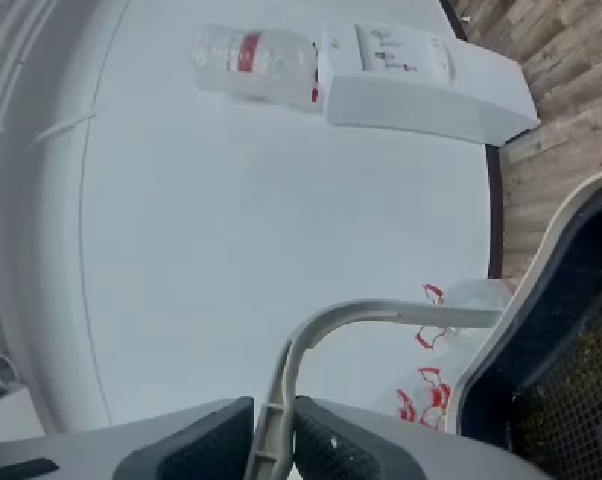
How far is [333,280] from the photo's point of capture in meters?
0.931

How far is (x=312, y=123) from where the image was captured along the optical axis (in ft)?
3.171

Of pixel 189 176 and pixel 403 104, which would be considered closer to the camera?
pixel 403 104

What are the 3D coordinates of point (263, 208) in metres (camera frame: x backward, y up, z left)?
(-0.946, 0.130, 0.150)

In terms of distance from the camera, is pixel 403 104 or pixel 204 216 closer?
pixel 403 104

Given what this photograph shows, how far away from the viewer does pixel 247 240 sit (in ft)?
3.072

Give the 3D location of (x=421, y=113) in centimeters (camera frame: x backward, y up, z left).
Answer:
(-80.0, 48.1, -45.0)

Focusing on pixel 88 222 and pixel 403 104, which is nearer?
pixel 403 104

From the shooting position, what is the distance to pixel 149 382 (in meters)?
0.876

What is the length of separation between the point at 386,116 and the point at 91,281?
1.572 metres

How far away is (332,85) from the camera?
70.7 centimetres

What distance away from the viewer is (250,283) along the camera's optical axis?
3.031 feet

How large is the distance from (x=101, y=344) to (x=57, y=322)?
0.417 m

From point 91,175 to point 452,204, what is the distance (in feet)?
5.778

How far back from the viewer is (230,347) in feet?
2.954

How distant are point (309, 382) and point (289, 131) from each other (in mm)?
1068

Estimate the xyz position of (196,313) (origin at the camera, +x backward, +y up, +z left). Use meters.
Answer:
(-0.908, -0.316, 0.458)

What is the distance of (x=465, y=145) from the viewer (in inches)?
38.02

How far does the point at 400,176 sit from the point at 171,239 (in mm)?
1021

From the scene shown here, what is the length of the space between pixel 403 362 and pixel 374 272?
15.77 inches

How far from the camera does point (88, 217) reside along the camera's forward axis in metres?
0.934
